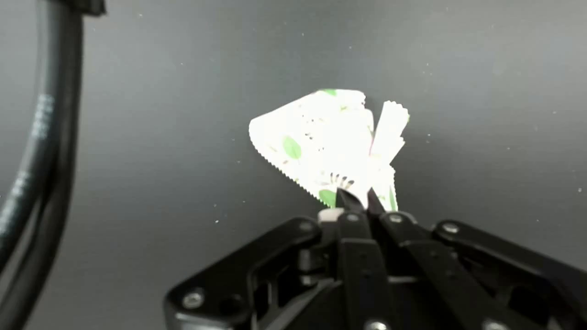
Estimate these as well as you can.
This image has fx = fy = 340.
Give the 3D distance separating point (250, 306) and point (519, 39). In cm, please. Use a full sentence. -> In the real scene, point (250, 306) and point (519, 39) are separated by 25.3 cm, point to point.
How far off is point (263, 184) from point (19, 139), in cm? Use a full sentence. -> Point (19, 139) and point (263, 184) sit about 21.4 cm from each other.
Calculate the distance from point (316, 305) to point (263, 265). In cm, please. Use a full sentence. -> Taking depth into account, point (316, 305) and point (263, 265) are 2.0 cm apart.
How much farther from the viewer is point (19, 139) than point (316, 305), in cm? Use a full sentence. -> Depth-wise, point (19, 139) exceeds point (316, 305) by 20.0 cm.
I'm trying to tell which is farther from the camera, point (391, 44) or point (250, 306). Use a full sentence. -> Between point (391, 44) and point (250, 306), the greater distance from the camera belongs to point (391, 44).
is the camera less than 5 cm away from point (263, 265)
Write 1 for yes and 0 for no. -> 0
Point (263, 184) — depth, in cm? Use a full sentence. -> The camera's distance to point (263, 184) comes out to 26.7 cm.
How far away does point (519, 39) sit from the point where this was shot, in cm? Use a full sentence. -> The z-distance from the camera to point (519, 39) is 23.2 cm.
